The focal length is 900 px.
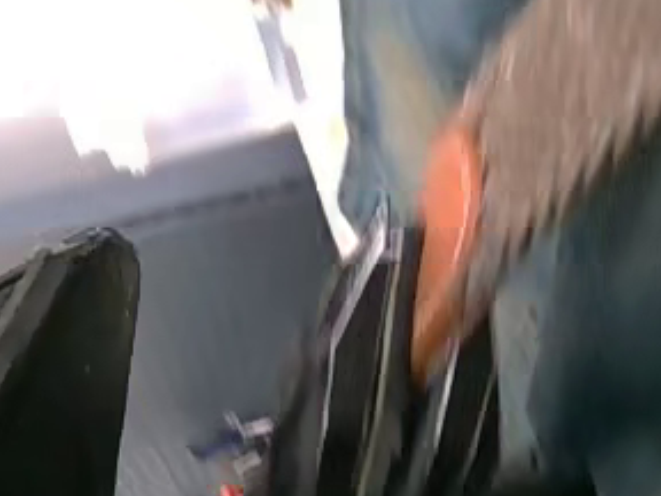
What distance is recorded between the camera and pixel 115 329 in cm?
9.2

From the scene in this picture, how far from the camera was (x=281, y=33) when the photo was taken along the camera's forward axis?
57.5 centimetres

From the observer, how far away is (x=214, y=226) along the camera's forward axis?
804 millimetres

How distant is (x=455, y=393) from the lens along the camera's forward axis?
0.15m

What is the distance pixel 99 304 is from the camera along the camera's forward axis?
8.7 cm

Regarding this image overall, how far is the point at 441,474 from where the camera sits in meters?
0.15

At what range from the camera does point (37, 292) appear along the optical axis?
0.252 ft
